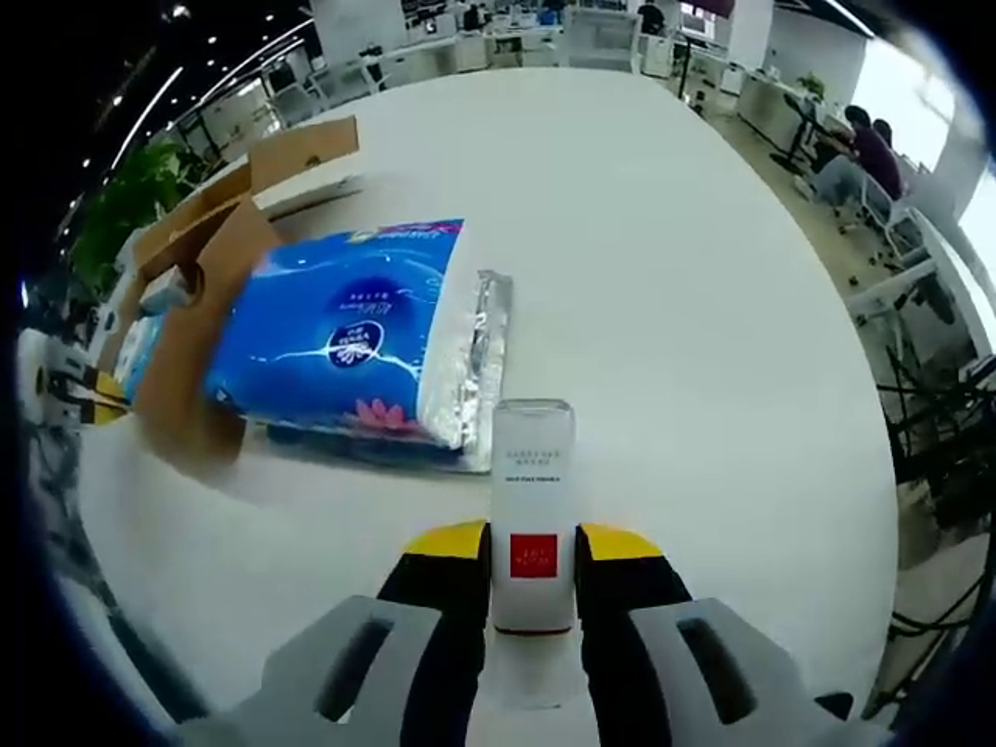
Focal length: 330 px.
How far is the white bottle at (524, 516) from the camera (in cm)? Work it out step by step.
Real size: about 2.7 cm
Opposite edges: (490, 516), (575, 516)
Size in pixels = 575 - 490 = 85 px
Depth = focal length * real size / size in pixels = 330 * 2.7 / 85 = 10.5 cm
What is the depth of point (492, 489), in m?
0.102
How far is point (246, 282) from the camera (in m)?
0.143
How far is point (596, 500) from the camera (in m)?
0.145
